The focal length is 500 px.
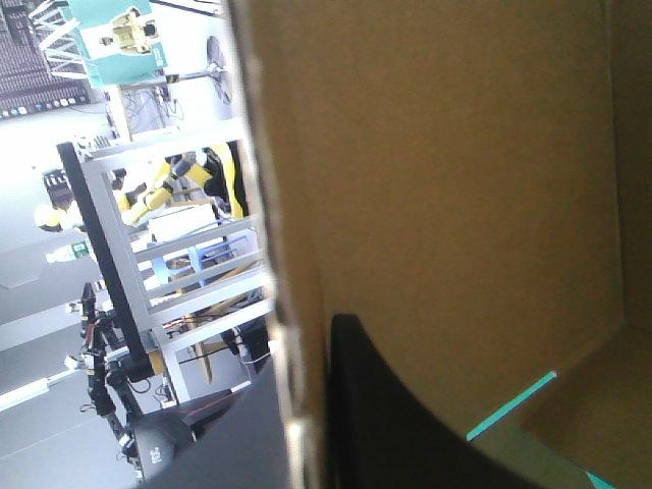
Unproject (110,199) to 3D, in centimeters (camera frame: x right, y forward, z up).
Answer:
(-75.7, 181.6, 7.3)

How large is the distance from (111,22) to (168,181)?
6.011ft

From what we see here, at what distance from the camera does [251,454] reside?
0.213ft

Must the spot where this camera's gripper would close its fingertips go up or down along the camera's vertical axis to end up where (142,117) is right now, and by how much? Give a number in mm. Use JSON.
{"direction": "up", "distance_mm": 967}

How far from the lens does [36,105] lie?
15.664 ft

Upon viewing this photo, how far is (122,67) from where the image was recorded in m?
2.456

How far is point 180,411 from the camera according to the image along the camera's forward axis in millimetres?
1820

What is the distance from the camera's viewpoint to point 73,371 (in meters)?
2.031

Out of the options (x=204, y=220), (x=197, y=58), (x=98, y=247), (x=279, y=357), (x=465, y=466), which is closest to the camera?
(x=465, y=466)

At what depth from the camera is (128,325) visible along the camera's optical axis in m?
2.018

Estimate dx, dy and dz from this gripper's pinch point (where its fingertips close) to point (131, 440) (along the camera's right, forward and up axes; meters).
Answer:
(-0.746, 1.874, -0.837)

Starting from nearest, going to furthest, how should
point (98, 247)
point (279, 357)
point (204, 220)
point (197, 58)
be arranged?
point (279, 357) → point (98, 247) → point (197, 58) → point (204, 220)

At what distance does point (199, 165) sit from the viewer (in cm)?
368.9

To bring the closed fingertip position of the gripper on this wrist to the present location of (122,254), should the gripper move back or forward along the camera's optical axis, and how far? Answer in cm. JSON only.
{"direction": "forward", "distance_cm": 179.4}

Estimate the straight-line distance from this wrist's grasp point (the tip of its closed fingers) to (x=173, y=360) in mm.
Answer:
2329

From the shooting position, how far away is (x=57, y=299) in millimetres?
5086

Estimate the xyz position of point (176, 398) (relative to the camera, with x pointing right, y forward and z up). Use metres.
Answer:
(-0.670, 2.343, -0.830)

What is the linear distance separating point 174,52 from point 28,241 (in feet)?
10.936

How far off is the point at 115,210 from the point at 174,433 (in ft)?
2.697

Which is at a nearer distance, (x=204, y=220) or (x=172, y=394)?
(x=172, y=394)

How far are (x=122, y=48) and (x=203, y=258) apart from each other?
215.5 centimetres

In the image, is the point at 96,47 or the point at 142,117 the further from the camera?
the point at 142,117

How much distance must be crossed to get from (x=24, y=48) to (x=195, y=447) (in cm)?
545.7

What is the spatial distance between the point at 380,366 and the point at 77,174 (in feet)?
5.988

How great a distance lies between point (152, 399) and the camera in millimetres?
2392

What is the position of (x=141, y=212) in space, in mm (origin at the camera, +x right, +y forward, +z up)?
(-1384, 3874, 53)

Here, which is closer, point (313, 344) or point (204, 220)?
point (313, 344)
